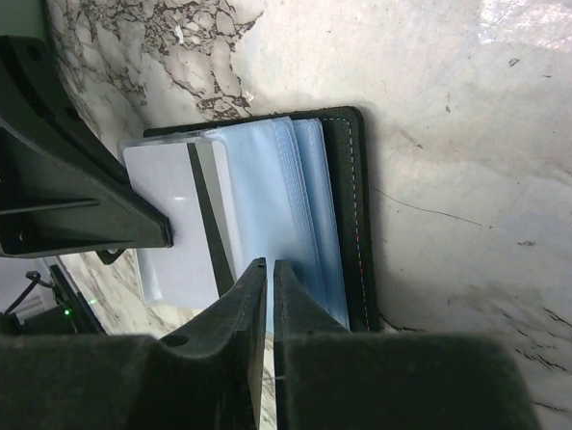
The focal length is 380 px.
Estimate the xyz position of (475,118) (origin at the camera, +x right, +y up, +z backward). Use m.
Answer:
(0.049, 0.025, -0.096)

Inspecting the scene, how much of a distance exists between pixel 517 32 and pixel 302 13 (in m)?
0.067

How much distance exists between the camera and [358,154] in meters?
0.118

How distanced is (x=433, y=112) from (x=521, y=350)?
0.071m

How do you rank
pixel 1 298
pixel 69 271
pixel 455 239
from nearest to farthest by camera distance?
1. pixel 455 239
2. pixel 69 271
3. pixel 1 298

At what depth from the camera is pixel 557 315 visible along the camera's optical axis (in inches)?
3.77

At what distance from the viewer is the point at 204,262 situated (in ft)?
0.601

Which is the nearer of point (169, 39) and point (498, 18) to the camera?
point (498, 18)

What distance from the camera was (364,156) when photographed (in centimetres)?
12.0

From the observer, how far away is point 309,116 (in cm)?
12.9

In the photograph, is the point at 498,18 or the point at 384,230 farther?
the point at 384,230

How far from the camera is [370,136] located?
120 millimetres

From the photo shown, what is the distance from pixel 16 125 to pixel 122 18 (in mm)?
91

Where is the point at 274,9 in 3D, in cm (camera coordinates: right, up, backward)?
(-0.4, 7.2, -13.3)

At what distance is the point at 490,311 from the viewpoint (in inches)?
4.25

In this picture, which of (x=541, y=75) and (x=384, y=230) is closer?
(x=541, y=75)

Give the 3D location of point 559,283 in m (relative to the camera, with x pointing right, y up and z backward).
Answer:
(0.069, -0.017, -0.093)

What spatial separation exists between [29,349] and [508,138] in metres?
0.102

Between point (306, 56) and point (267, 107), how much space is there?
1.10 inches

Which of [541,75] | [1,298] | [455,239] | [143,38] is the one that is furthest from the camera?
[1,298]

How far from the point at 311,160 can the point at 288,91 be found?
0.031 m

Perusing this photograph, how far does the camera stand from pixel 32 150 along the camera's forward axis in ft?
0.568

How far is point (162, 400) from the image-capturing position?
3.5 cm
